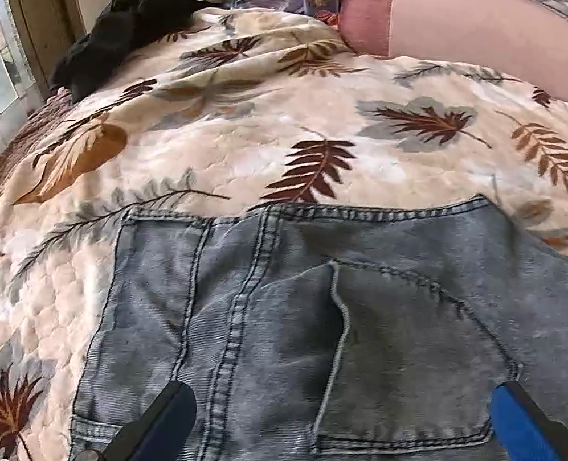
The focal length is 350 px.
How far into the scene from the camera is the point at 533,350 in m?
0.174

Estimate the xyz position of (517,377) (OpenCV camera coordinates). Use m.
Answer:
(0.140, 0.086, 0.163)

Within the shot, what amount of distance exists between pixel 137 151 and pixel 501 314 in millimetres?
379

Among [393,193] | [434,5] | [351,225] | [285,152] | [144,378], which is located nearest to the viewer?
[144,378]

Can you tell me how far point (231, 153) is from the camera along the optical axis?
334 mm

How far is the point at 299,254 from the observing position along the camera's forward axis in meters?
0.212

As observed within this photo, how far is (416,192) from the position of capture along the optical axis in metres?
0.291

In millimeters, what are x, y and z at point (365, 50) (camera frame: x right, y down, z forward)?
(131, -330, 558)

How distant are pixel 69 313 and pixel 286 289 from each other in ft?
0.598

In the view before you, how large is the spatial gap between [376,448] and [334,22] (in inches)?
25.94

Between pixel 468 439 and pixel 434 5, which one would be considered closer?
pixel 468 439

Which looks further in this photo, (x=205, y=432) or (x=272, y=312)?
(x=272, y=312)

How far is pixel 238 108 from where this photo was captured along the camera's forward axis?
39.4 cm

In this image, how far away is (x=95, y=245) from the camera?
0.276 metres

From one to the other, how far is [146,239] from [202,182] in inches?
3.95

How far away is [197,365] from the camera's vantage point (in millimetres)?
172

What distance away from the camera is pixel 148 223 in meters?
0.232
